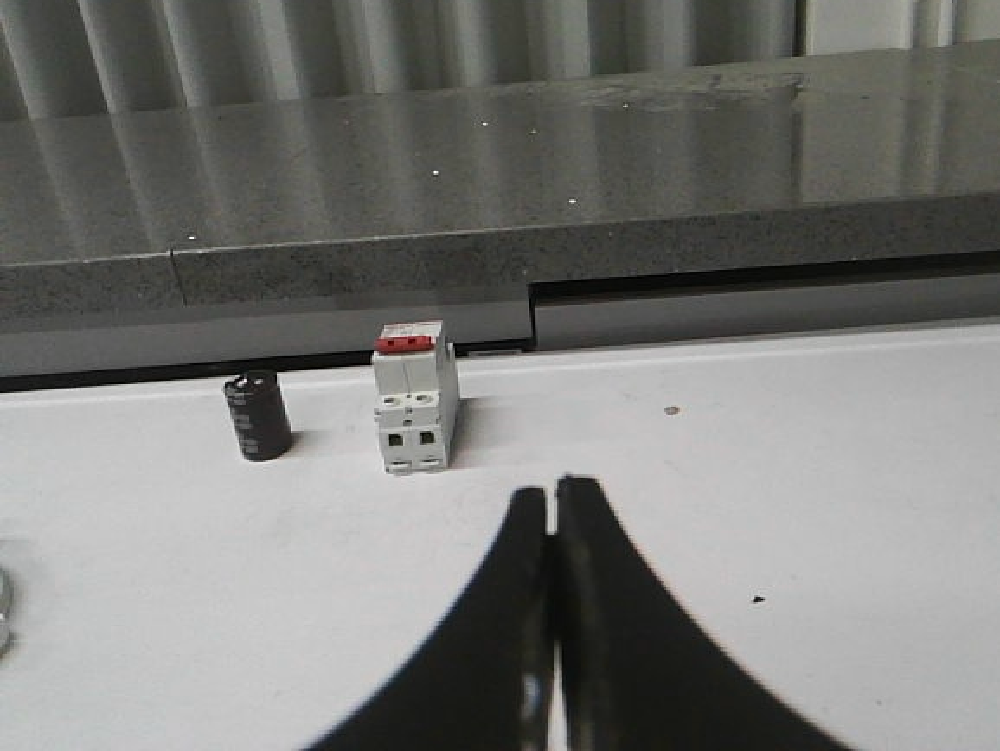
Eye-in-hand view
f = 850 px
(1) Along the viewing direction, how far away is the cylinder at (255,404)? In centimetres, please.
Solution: 48.5 cm
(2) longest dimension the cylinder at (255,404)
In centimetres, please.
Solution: 5.0 cm
